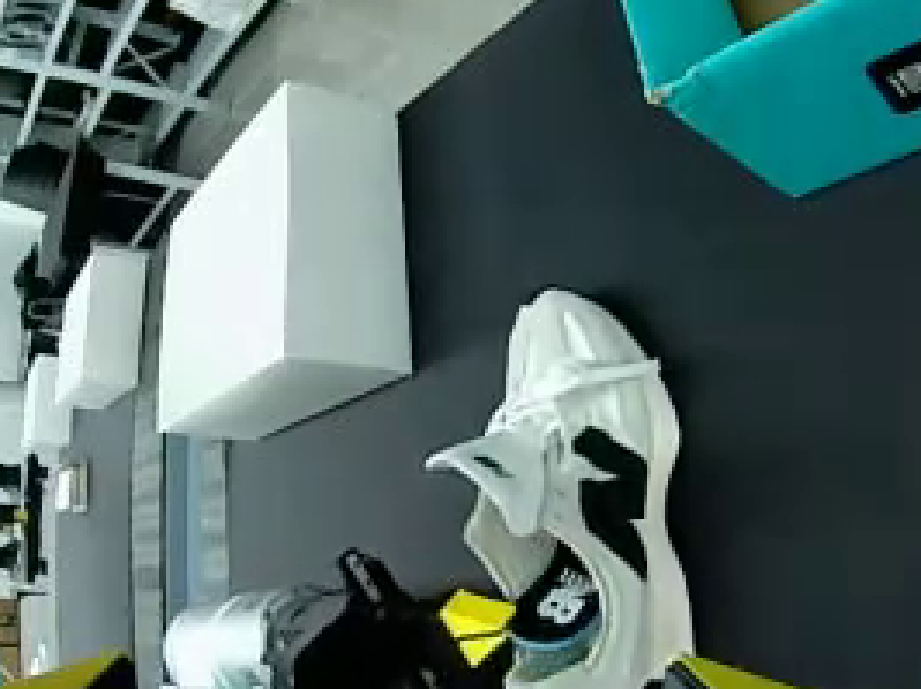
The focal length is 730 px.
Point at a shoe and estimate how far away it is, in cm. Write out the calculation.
Location: (569, 469)
Opposite edges: (468, 539), (674, 466)
Size in the image = sqrt((674 - 468)^2 + (539 - 466)^2) = 219 px
Real size: about 14.0 cm
Depth = focal length * real size / size in the image = 730 * 14.0 / 219 = 46.7 cm
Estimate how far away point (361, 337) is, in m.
0.676
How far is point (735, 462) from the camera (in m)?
0.418
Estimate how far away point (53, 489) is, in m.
3.312
